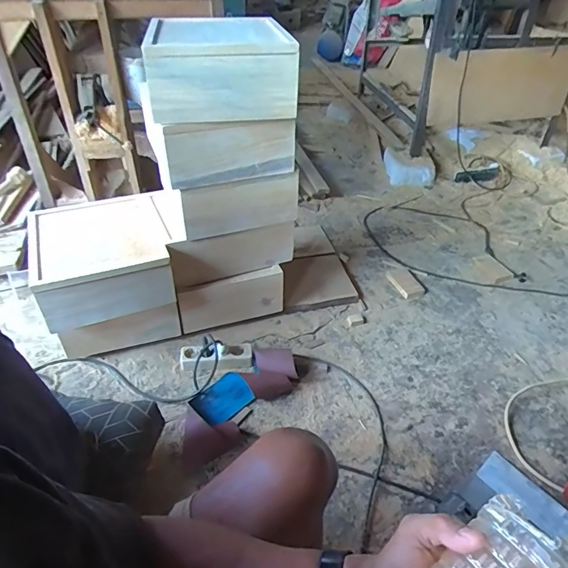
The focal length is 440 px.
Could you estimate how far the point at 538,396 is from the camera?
43.73 inches

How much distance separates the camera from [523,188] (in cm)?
186.8

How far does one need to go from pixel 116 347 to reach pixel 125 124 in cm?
74.1

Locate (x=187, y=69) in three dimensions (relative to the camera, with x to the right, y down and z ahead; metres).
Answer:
(-0.187, -0.415, 0.854)

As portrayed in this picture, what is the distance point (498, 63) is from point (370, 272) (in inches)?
40.03

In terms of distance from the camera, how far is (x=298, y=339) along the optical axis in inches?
49.51

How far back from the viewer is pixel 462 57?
5.559 feet

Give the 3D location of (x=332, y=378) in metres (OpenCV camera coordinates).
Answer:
(0.128, 0.247, 1.157)

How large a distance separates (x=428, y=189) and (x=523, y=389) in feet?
3.309

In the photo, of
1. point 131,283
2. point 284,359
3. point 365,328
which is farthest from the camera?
point 365,328

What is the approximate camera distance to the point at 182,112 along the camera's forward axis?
0.905 meters

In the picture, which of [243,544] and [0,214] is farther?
[0,214]

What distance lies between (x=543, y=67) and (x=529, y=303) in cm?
102.5

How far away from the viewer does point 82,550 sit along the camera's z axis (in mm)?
263

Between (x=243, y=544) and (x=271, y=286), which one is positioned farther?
(x=271, y=286)

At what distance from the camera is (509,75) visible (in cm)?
176.0

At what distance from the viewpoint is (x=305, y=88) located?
265.8cm

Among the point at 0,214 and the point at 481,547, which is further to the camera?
the point at 0,214

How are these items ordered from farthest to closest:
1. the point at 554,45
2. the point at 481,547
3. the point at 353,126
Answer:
1. the point at 353,126
2. the point at 554,45
3. the point at 481,547

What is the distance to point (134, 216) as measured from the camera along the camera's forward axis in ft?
4.183

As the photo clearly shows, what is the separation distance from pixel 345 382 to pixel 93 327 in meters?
0.647

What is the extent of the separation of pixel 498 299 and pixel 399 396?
1.731 feet

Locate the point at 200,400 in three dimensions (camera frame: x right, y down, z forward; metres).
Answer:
(-0.200, 0.280, 1.060)
